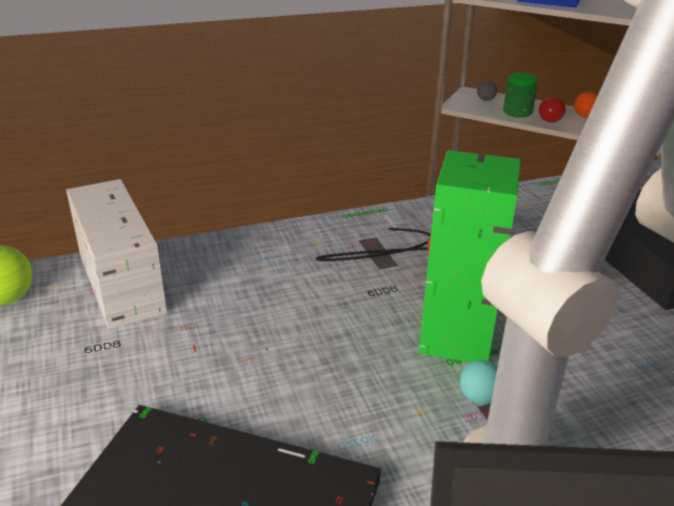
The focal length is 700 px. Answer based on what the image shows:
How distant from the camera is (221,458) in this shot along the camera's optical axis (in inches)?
22.44

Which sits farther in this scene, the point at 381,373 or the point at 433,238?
the point at 381,373

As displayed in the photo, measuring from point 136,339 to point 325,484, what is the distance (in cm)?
27.3

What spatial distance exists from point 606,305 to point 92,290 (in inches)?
22.00

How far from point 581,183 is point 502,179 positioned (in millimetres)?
194

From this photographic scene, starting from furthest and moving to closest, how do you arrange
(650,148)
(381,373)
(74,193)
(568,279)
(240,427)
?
(74,193) → (381,373) → (240,427) → (568,279) → (650,148)

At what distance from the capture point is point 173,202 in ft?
9.004

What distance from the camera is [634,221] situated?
0.834 meters

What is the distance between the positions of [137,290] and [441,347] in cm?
31.3

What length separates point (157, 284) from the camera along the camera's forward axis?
728 millimetres

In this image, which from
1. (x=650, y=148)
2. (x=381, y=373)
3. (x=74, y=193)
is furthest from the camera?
(x=74, y=193)

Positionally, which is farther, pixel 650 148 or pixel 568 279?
pixel 568 279

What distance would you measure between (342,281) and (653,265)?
34.5 cm

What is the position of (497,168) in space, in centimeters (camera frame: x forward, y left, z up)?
(63.3, -14.4, 7.6)

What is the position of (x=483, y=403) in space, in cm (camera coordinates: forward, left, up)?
(63.5, -13.2, -13.5)

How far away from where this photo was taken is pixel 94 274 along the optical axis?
0.726m

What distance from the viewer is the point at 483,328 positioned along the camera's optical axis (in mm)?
670

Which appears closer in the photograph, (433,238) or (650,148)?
(650,148)

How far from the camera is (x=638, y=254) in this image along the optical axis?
0.798 metres

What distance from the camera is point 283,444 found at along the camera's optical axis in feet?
1.913

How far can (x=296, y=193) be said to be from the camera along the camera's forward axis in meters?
2.828

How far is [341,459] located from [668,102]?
35.7 cm

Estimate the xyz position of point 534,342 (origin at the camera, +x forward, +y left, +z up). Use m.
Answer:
(0.464, -0.130, -0.059)
